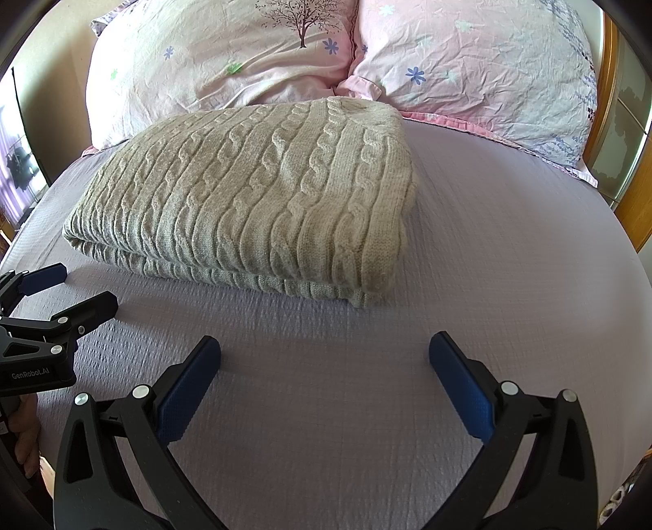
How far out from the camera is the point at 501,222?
6.84 inches

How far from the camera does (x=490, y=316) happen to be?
4.81 inches

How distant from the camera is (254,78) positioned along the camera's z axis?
0.817ft

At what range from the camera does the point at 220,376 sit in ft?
0.338

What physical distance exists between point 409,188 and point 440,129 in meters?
0.267

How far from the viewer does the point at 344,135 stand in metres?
0.131

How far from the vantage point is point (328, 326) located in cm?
12.1

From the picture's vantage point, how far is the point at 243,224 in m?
0.099

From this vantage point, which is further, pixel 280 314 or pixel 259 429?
pixel 280 314

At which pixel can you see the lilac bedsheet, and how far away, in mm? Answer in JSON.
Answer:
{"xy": [509, 265], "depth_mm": 145}

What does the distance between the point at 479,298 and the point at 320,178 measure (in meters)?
0.113

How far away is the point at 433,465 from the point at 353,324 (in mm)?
81

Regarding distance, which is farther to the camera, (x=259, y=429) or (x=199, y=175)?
(x=199, y=175)

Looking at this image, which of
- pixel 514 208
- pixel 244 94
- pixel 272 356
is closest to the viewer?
pixel 272 356

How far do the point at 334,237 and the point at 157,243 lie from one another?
0.088m

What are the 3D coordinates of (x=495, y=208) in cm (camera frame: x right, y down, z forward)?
(15.5, -5.6, 18.6)

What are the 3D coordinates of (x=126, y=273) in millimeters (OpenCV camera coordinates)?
(-142, 3, 137)

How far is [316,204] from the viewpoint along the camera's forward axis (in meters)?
0.102
